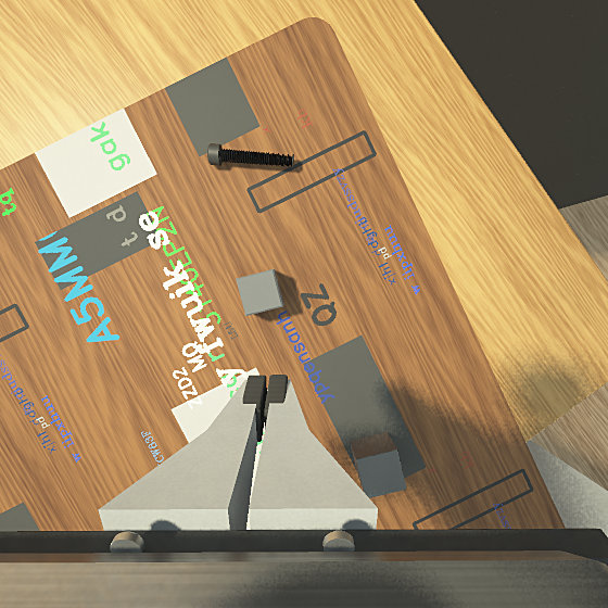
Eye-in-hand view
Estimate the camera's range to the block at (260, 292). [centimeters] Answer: 20.8
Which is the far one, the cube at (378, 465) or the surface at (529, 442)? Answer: surface at (529, 442)
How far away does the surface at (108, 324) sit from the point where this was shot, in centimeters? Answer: 23.0
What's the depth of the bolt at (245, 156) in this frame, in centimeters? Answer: 21.7
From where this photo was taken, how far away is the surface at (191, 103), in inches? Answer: 8.8
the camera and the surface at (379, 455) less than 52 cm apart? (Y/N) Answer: Y
